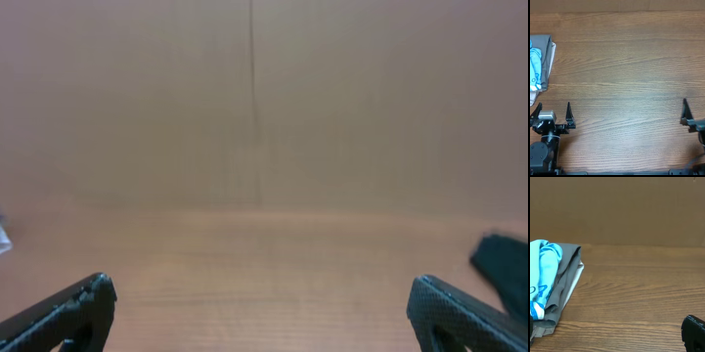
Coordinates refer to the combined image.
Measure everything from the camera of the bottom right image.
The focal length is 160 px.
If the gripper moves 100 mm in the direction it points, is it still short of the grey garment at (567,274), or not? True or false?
true
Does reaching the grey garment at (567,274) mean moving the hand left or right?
left
